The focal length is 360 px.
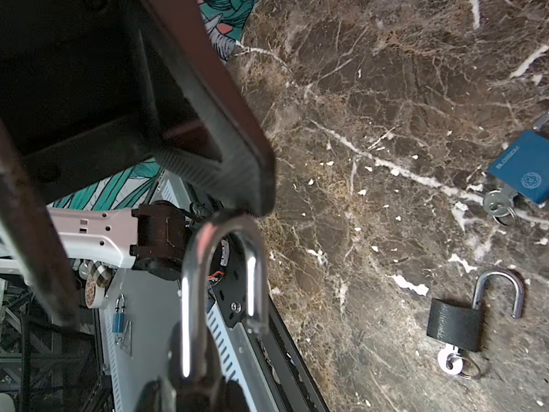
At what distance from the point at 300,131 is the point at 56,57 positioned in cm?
39.1

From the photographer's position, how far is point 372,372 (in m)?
0.36

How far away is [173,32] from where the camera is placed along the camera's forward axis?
7.8 cm

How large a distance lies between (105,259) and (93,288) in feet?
1.87

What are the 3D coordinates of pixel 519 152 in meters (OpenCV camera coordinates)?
(0.162, -0.036, 0.299)

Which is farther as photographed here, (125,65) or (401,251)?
(401,251)

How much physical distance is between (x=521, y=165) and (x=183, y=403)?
0.30 metres

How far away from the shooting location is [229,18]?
658 mm

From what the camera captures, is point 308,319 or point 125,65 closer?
point 125,65

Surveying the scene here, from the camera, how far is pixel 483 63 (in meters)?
0.34

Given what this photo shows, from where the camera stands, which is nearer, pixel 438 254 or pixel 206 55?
pixel 206 55

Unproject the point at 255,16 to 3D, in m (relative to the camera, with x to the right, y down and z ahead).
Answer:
(-0.036, -0.293, 0.599)

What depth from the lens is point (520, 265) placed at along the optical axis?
0.30 meters

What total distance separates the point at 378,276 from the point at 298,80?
260 millimetres

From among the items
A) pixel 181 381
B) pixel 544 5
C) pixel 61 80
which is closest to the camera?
pixel 181 381

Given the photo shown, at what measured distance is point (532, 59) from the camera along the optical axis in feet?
1.05

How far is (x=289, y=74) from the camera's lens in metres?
0.51

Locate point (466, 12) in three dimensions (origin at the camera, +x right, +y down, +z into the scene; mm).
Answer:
(158, -158, 358)

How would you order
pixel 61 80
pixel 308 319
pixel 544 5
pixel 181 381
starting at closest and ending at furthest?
pixel 181 381 < pixel 61 80 < pixel 544 5 < pixel 308 319

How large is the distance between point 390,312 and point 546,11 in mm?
244

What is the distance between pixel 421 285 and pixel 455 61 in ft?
0.60

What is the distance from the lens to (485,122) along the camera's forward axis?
0.33 meters

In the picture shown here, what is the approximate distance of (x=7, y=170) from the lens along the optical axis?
0.171 feet
